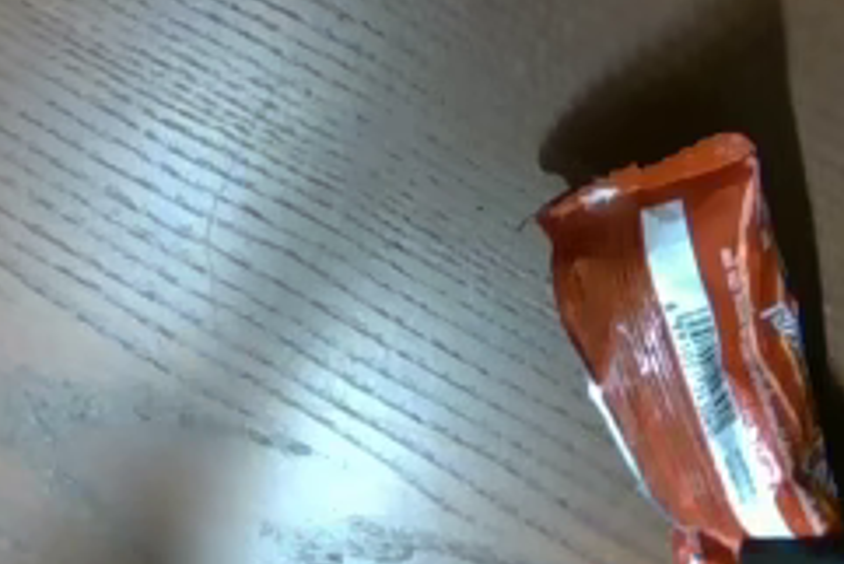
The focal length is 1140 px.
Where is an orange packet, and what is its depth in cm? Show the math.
Position in the image: (681, 317)
Edge pixels: (640, 477), (816, 430)
Apparent size = √((816 - 640)² + (477 - 430)²) = 182 px
Physical size ≈ 4.0 cm
Distance from the camera = focal length · physical size / apparent size = 1140 · 4.0 / 182 = 25.1 cm
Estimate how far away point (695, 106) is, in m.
0.247
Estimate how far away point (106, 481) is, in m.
0.318
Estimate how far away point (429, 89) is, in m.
0.253
